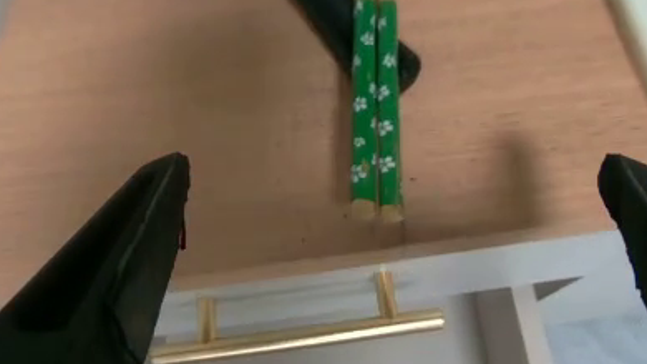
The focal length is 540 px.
Query: How far from the camera would you say the surface at x=496, y=44 is? In m, please. Answer in JSON.
Result: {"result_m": 0.210}
Query: How far is the surface at x=251, y=4 located from the counter at x=526, y=83? In m, please. Answer in JSON.
Result: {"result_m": 0.115}
Query: Now find how far the surface at x=105, y=25 is from the green-ended chopsticks at x=377, y=102. In m, please. Answer in JSON.
Result: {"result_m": 0.116}
Query: Which one's further back, the surface at x=251, y=4 or the green-ended chopsticks at x=377, y=102? Answer in JSON.
Result: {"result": "surface at x=251, y=4"}
